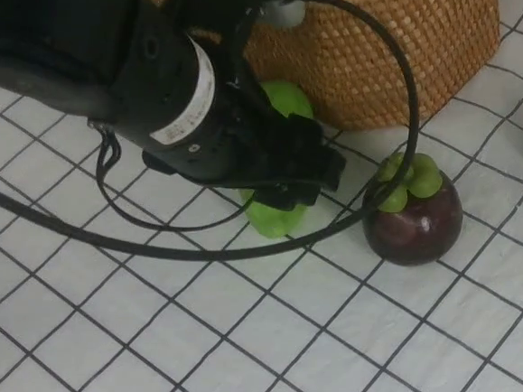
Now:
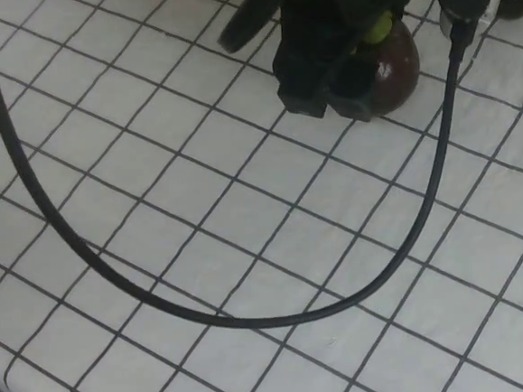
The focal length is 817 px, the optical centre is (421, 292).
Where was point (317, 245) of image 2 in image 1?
[340, 374]
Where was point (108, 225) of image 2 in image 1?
[137, 320]
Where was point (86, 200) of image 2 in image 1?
[118, 291]
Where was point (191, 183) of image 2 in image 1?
[224, 291]
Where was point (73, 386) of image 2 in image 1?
out of view
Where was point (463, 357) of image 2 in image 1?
out of view
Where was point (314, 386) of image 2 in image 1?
out of view
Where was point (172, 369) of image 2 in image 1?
out of view
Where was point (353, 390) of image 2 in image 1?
out of view
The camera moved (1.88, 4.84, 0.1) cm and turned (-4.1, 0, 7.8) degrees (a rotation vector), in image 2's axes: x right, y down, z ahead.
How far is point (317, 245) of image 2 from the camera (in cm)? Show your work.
Match in image 1: (340, 374)
Lens distortion: small
With the camera's turn undone = (340, 374) rotated by (4.1, 0, -7.8) degrees = (348, 326)
Shift in y = 326 - 245 = 81 px
Pixels from centre = 326 - 292 = 34 px
Depth = (focal length × move down - pixels from centre × move ahead) / shift = (817 × 4.84 - 34 × 0.1) / 81 = (3954.28 - 3.4) / 81 = 3950.88 / 81 = 48.8 cm
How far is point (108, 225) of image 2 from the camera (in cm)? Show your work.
Match in image 1: (137, 320)
Lens distortion: small
With the camera's turn undone = (137, 320) rotated by (4.1, 0, -7.8) degrees = (140, 300)
Shift in y = 300 - 225 = 75 px
Pixels from centre = 300 - 292 = 8 px
Depth = (focal length × move down - pixels from centre × move ahead) / shift = (817 × 4.84 - 8 × 0.1) / 75 = (3954.28 - 0.8) / 75 = 3953.48 / 75 = 52.7 cm
